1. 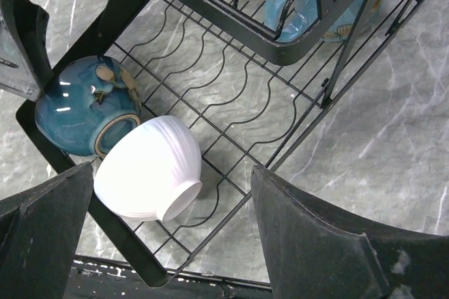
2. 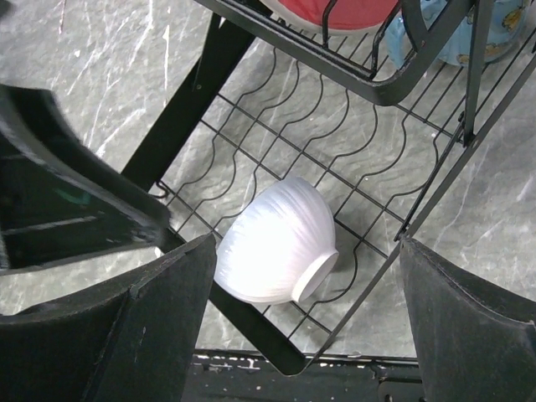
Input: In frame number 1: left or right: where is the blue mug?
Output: left
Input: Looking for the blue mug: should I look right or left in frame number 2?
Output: right
